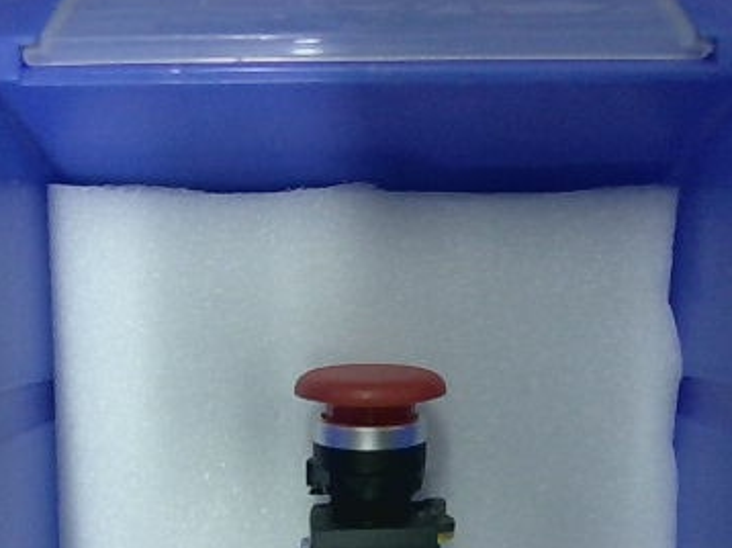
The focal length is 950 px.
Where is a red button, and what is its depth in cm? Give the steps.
Pixel: (369, 393)
Edge pixels: (297, 394), (442, 394)
Span in the image = 442 − 297 = 145 px
Real span ≈ 3.6 cm
Distance = focal length × real span / span in the image = 950 × 3.6 / 145 = 23.6 cm
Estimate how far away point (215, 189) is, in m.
0.260
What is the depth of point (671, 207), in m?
0.256
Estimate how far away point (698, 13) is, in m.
0.222
